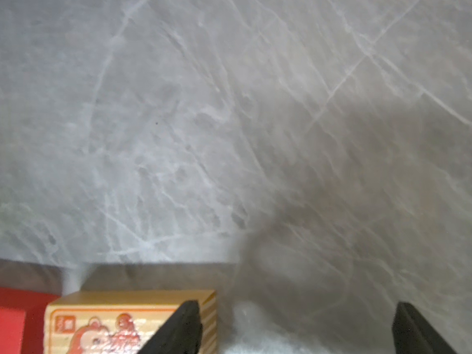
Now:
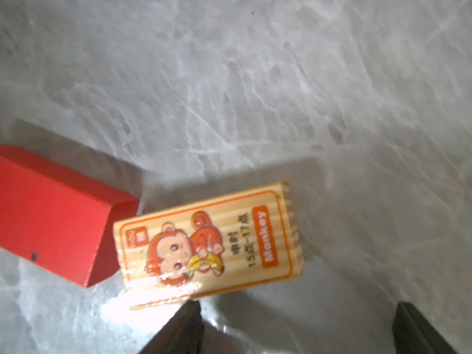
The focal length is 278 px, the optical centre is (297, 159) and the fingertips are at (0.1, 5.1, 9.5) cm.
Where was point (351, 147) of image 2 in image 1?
[253, 230]
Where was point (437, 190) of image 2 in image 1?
[329, 258]
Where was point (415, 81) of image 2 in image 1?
[300, 166]
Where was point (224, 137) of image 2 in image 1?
[141, 236]
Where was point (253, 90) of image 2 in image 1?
[163, 191]
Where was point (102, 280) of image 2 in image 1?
out of view
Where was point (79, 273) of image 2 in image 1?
out of view
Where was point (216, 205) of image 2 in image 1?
[141, 311]
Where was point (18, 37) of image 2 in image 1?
out of view
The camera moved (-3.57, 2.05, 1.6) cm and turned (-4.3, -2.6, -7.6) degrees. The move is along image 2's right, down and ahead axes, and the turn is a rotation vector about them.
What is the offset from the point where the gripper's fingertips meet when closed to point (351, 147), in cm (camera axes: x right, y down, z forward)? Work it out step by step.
Same point in image 1: (253, 230)
Lens distortion: small
Without the rotation = (253, 230) rotated by (4.3, 2.6, 7.6) degrees = (259, 202)
Shift in x = 259 - 351 = -92 px
Pixels from centre = 259 - 297 = -38 px
Depth = (focal length * move right - pixels from centre * move ahead) / shift = (278 * (-3.57) - (-38) * 1.6) / (-92) = (-992.46 - (-60.8)) / (-92) = -931.66 / (-92) = 10.1 cm
Right of the camera = (x - centre x) * depth / focal length = (351 - 297) * 10.1 / 278 = 2.0 cm
Down from the camera = (y - centre y) * depth / focal length = (147 - 159) * 10.1 / 278 = -0.4 cm
Offset = (right, down, depth) - fingertips = (2.0, -0.4, 10.1) - (0.1, 5.1, 9.5) = (1.9, -5.5, 0.6) cm
Between the fingers? no
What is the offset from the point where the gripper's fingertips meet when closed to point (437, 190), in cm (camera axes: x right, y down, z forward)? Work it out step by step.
Same point in image 1: (329, 258)
Lens distortion: small
Without the rotation = (329, 258) rotated by (4.3, 2.6, 7.6) degrees = (329, 240)
Shift in x = 329 - 437 = -108 px
Pixels from centre = 329 - 297 = 32 px
Depth = (focal length * move right - pixels from centre * move ahead) / shift = (278 * (-3.57) - 32 * 1.6) / (-108) = (-992.46 - 51.2) / (-108) = -1043.66 / (-108) = 9.7 cm
Right of the camera = (x - centre x) * depth / focal length = (437 - 297) * 9.7 / 278 = 4.9 cm
Down from the camera = (y - centre y) * depth / focal length = (190 - 159) * 9.7 / 278 = 1.1 cm
Offset = (right, down, depth) - fingertips = (4.9, 1.1, 9.7) - (0.1, 5.1, 9.5) = (4.8, -4.0, 0.2) cm
Between the fingers? no
